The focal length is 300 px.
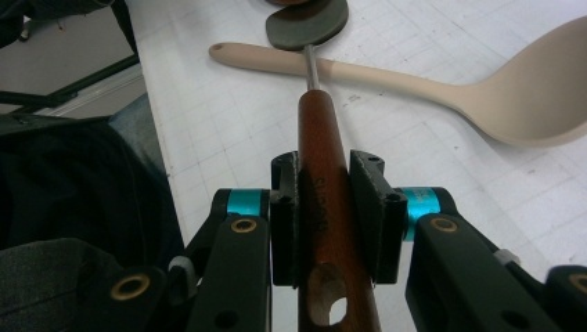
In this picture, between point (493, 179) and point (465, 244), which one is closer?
point (465, 244)

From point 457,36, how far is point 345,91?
0.105 meters

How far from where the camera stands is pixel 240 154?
23.9cm

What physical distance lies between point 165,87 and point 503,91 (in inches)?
11.20

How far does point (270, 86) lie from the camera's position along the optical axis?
26.6cm

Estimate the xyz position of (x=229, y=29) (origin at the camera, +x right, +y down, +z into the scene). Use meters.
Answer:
(-0.069, -0.143, 0.317)

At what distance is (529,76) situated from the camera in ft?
0.630

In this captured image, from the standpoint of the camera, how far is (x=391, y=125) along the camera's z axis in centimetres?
22.3

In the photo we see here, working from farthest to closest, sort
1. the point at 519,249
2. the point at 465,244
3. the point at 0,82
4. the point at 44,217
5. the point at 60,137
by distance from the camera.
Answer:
the point at 0,82 → the point at 60,137 → the point at 44,217 → the point at 519,249 → the point at 465,244

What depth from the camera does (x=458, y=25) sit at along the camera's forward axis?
254 mm

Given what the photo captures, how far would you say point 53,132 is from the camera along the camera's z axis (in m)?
0.334

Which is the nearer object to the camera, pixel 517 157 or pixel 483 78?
pixel 517 157

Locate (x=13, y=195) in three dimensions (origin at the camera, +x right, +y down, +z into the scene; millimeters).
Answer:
(-237, 26, 253)

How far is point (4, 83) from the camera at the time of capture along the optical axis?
5.120 feet

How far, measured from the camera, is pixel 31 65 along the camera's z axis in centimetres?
159.2

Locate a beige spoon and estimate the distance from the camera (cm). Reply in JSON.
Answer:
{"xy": [511, 104], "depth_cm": 19.3}

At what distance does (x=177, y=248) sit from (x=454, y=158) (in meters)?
0.268

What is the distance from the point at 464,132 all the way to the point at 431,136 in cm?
2.2
